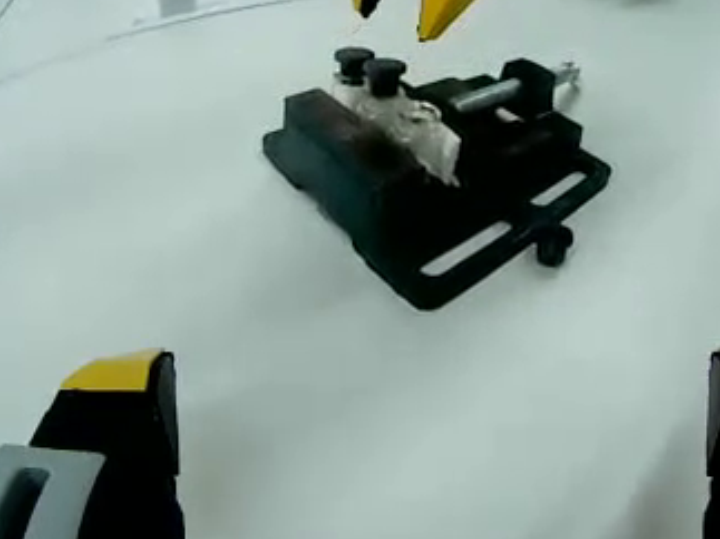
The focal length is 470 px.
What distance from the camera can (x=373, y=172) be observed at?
17.0 cm

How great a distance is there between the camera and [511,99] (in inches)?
9.42

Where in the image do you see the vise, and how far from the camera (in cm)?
(451, 199), 19.6 cm

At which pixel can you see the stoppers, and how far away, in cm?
(353, 65), 19.2 cm

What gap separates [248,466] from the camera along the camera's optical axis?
0.138m

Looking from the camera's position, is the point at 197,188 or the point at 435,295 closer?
the point at 435,295

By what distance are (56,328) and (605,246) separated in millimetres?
246

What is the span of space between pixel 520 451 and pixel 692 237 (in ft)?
0.521

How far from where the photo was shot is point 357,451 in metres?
0.143

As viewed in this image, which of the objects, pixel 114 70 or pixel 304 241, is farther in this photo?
pixel 114 70

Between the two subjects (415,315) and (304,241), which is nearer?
(415,315)

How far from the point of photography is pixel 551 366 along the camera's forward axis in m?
0.162

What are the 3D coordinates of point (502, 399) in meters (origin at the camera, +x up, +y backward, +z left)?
(-0.047, -0.154, -0.047)

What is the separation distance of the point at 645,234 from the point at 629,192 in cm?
3.6

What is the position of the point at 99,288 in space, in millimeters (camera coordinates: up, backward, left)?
(-14, -180, 111)

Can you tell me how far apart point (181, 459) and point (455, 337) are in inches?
4.19

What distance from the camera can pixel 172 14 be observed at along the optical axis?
0.392 m

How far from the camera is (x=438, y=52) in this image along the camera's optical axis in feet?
1.161

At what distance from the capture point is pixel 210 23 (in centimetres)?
39.0
